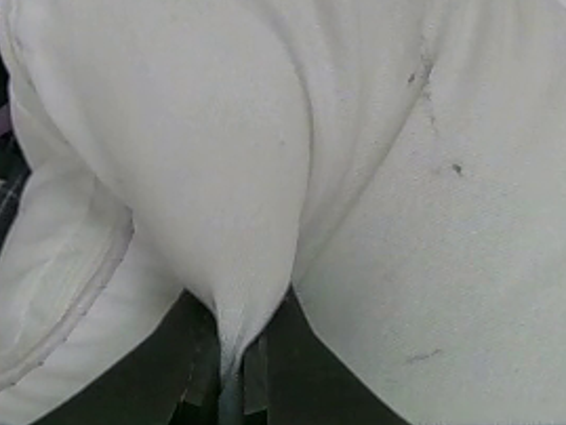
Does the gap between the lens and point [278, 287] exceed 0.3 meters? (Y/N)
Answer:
N
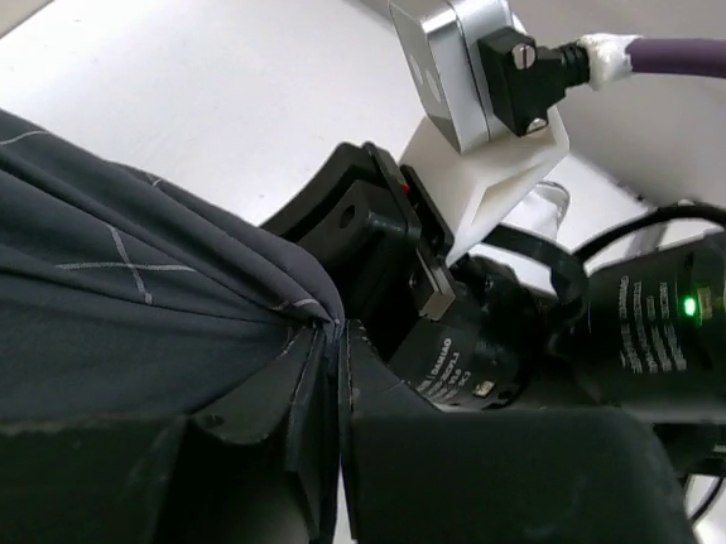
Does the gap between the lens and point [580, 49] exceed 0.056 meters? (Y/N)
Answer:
Y
